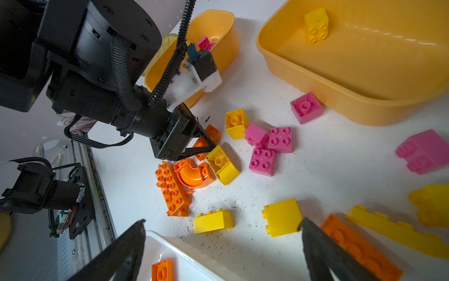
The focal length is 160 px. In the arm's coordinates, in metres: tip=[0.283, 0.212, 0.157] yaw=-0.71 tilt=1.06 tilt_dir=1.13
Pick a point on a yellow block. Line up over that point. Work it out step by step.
Yellow block: at (410, 237)
Going straight down, the gripper lands at: (265, 232)
Gap right in the image ~ 0.124 m
Gap up in the image ~ -0.006 m
Image right, in the arm's axes = (cos(yaw), sin(yaw)) = (cos(-0.71), sin(-0.71)) = (0.758, -0.652)
Image up, in the arm's axes = (-sin(yaw), cos(yaw)) = (0.652, 0.758)
Move = gap right * image right + gap up * image up = 0.124 * (0.758, -0.652) + (-0.006) * (0.652, 0.758) = (0.090, -0.085) m
New position = tip + move = (0.283, 0.212) + (0.090, -0.085) = (0.373, 0.127) m
Length of the move = sqrt(0.090**2 + (-0.085)**2) = 0.124 m
Lined up before moving (within 0.02 m)? 0.124 >= 0.02, so no
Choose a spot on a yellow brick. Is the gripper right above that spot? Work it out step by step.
Yellow brick: at (317, 20)
Going straight down, the gripper lands at: (265, 232)
Gap right in the image ~ 0.136 m
Gap up in the image ~ 0.296 m
Image right, in the arm's axes = (cos(yaw), sin(yaw)) = (cos(-0.71), sin(-0.71)) = (0.758, -0.652)
Image up, in the arm's axes = (-sin(yaw), cos(yaw)) = (0.652, 0.758)
Move = gap right * image right + gap up * image up = 0.136 * (0.758, -0.652) + 0.296 * (0.652, 0.758) = (0.296, 0.136) m
New position = tip + move = (0.283, 0.212) + (0.296, 0.136) = (0.579, 0.348) m
Length of the move = sqrt(0.296**2 + 0.136**2) = 0.326 m
Lined up (within 0.02 m)? 0.326 >= 0.02, so no
